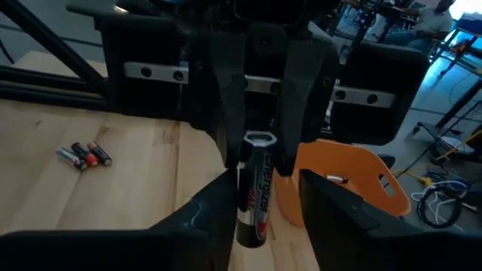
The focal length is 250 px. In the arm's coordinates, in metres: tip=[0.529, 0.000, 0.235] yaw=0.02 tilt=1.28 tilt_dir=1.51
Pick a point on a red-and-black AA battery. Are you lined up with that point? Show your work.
Red-and-black AA battery: at (254, 217)
Where the gripper would land if lowered straight down: (266, 178)
Error right in the picture ≈ -0.005 m
Error up in the picture ≈ -0.019 m
Picture right, in the arm's axes = (cos(yaw), sin(yaw)) = (cos(0.02), sin(0.02)) = (1.000, 0.020)
Picture up, in the arm's axes = (-sin(yaw), cos(yaw)) = (-0.020, 1.000)
Move = error right × picture right + error up × picture up = -0.005 × (1.000, 0.020) + (-0.019) × (-0.020, 1.000) = (-0.005, -0.019) m
Target = tip + move = (0.529, 0.000) + (-0.005, -0.019) = (0.524, -0.019) m
Length of the move = √((-0.005)² + (-0.019)²) = 0.01965 m
Lined up (within 0.02 m)? 0.01965 < 0.02, so yes
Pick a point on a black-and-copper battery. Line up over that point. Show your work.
Black-and-copper battery: at (65, 154)
Where the gripper would land if lowered straight down: (266, 178)
Error right in the picture ≈ -0.221 m
Error up in the picture ≈ 0.188 m
Picture right, in the arm's axes = (cos(yaw), sin(yaw)) = (cos(0.02), sin(0.02)) = (1.000, 0.020)
Picture up, in the arm's axes = (-sin(yaw), cos(yaw)) = (-0.020, 1.000)
Move = error right × picture right + error up × picture up = -0.221 × (1.000, 0.020) + 0.188 × (-0.020, 1.000) = (-0.225, 0.184) m
Target = tip + move = (0.529, 0.000) + (-0.225, 0.184) = (0.304, 0.184) m
Length of the move = √((-0.225)² + 0.184²) = 0.291 m
Lined up to begin with (within 0.02 m)? 0.291 ≥ 0.02, so no
